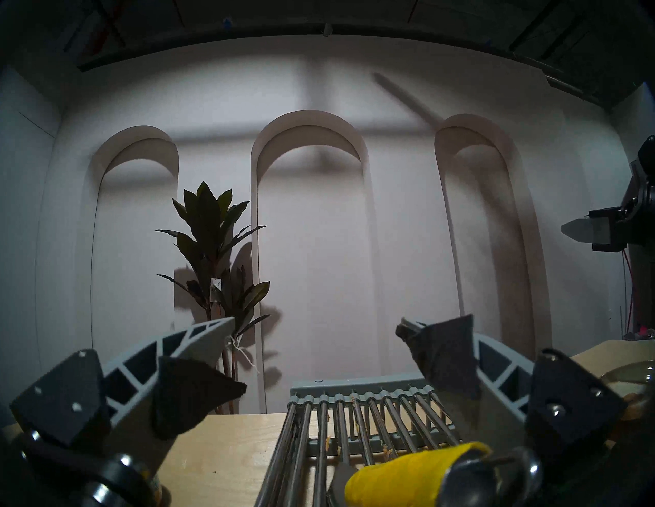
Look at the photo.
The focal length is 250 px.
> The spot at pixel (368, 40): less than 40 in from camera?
Nope.
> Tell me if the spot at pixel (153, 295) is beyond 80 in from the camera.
Nope.
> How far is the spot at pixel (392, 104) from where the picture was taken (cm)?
176.0 cm.
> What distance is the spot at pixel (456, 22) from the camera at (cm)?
305.1 cm.
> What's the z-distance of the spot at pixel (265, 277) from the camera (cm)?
168.9 cm.
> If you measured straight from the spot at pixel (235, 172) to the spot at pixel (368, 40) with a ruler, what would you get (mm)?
1590 mm.
